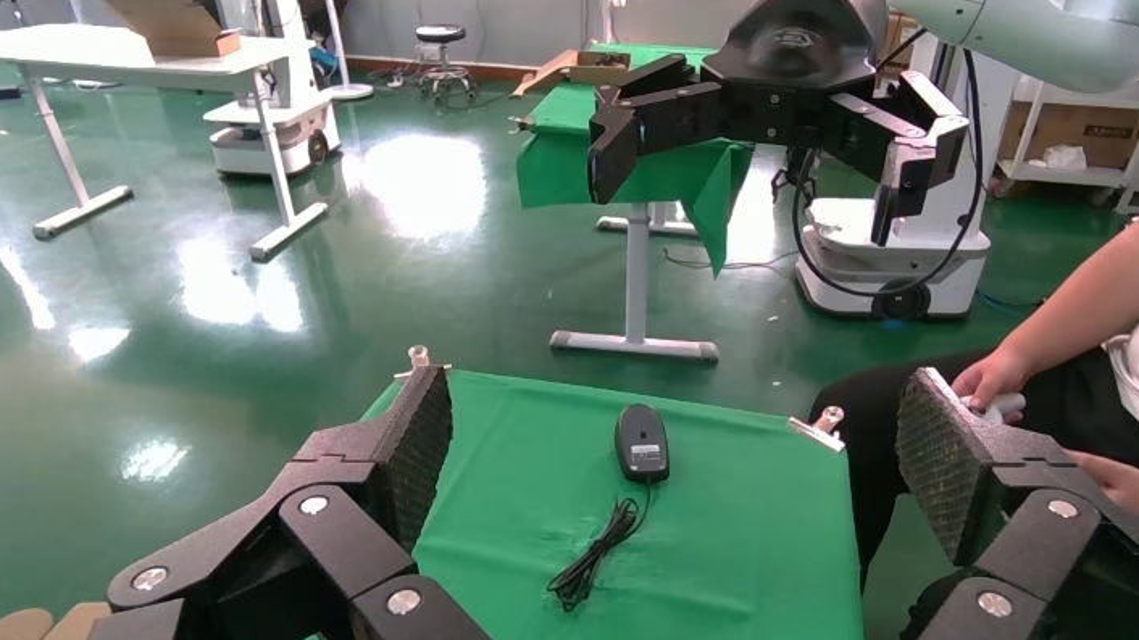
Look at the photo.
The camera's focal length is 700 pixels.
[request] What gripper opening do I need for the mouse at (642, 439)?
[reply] Around 62mm.
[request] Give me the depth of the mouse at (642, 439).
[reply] Around 848mm.
